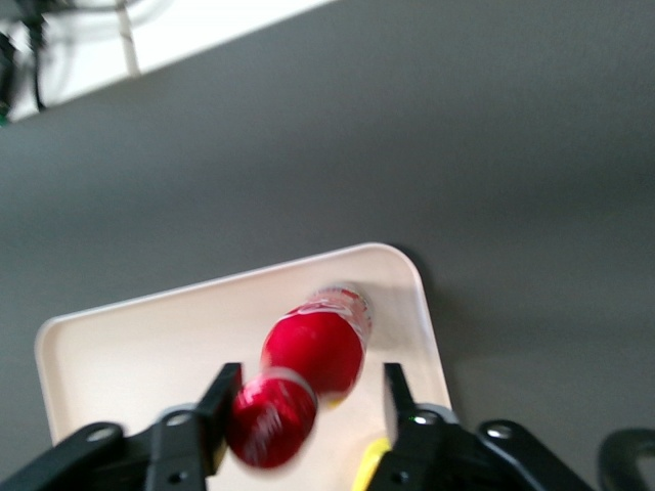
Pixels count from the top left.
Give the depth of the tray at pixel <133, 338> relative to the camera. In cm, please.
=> ~36.4 cm.
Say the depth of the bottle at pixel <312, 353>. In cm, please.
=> ~17.2 cm.
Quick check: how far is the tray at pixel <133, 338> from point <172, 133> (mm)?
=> ~191 mm.
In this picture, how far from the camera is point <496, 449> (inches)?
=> ~3.6 in.
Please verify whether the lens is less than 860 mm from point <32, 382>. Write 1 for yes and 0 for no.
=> 1
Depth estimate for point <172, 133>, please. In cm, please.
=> ~34.9 cm.
